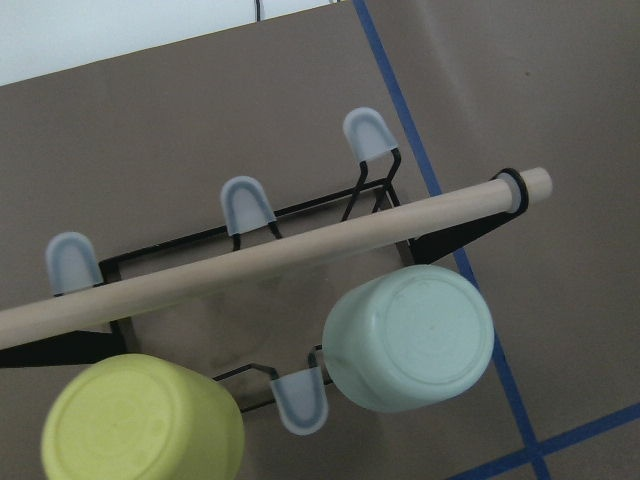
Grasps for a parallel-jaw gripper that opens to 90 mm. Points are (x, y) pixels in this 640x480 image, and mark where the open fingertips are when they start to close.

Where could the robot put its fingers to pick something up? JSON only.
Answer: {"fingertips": [[256, 408], [344, 381]]}

